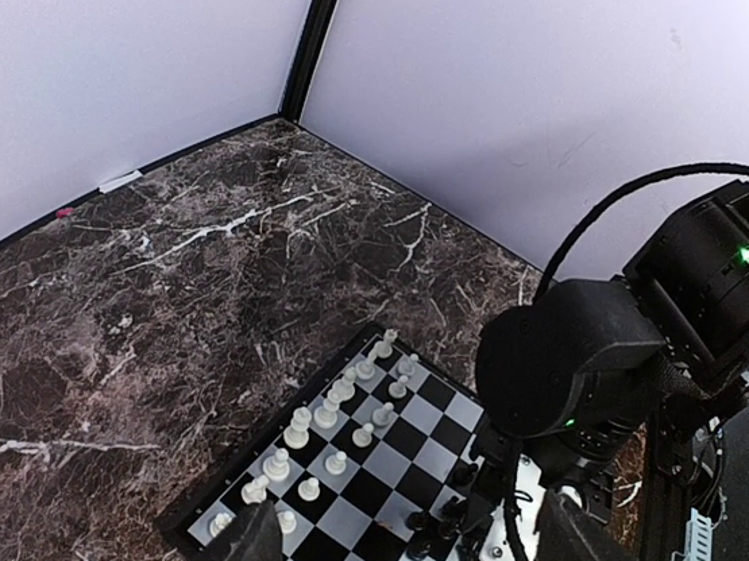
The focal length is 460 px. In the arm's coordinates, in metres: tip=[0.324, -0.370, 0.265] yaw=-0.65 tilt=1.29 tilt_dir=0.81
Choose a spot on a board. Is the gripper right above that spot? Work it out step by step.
Board: at (346, 546)
Spot straight below the gripper: below the picture
Offset right in the picture ~ 0.040 m
Offset up in the picture ~ 0.061 m
Picture right, in the arm's axes = (cos(yaw), sin(yaw)) = (cos(-0.65), sin(-0.65)) = (0.796, -0.605)
Picture up, in the arm's axes = (-sin(yaw), cos(yaw)) = (0.605, 0.796)
Move = offset right * picture right + offset up * picture up = 0.040 * (0.796, -0.605) + 0.061 * (0.605, 0.796) = (0.069, 0.024) m
New position = tip + move = (0.324, -0.370) + (0.069, 0.024) = (0.393, -0.346) m
Distance to move = sqrt(0.069**2 + 0.024**2) = 0.073 m
Lined up (within 0.02 m)? 0.073 >= 0.02, so no
